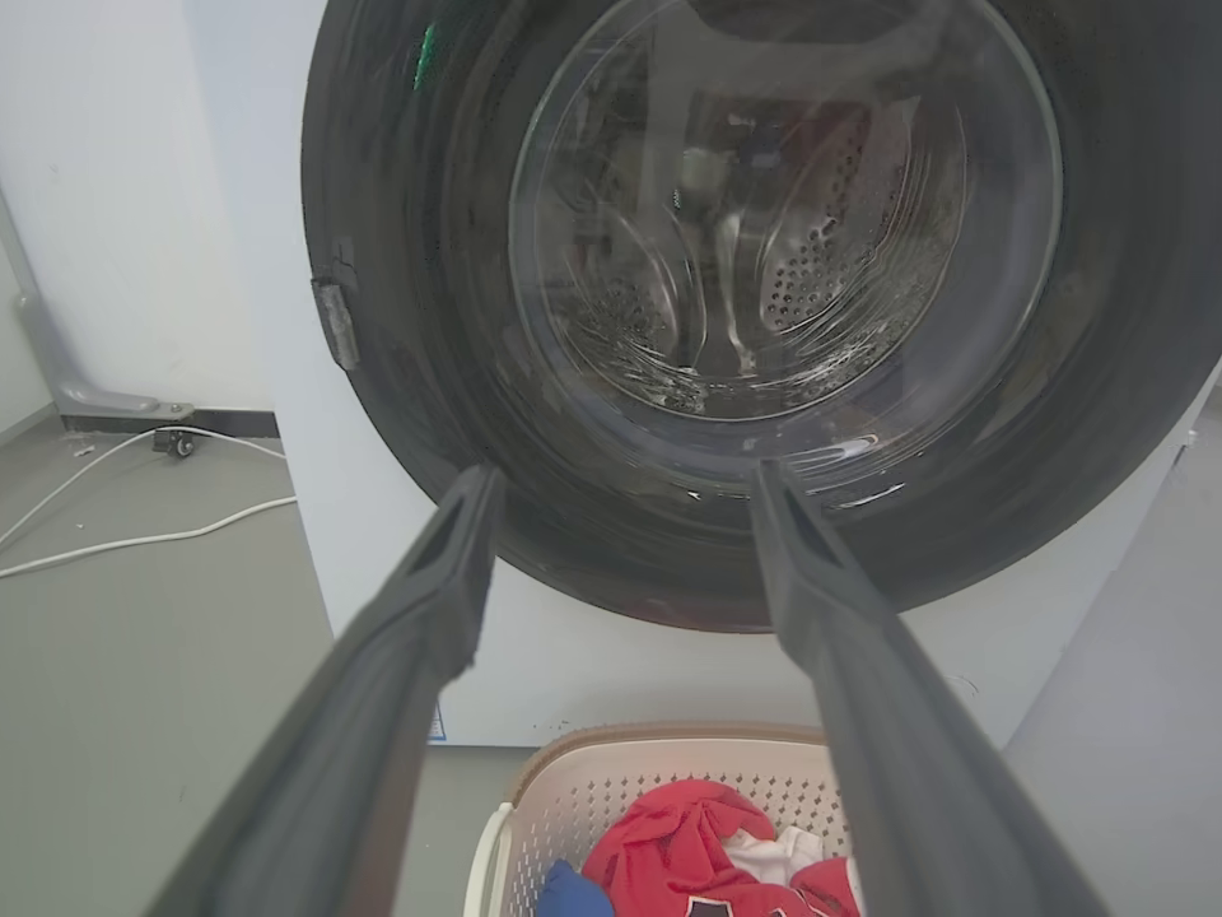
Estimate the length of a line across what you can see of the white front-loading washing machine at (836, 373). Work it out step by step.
Actual size ≈ 54.1 cm
Endpoints: (267, 373), (1213, 373)
Size in pixels = 1213 − 267 = 946 px
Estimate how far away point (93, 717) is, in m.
0.60
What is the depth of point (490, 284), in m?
0.35
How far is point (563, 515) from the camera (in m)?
0.40
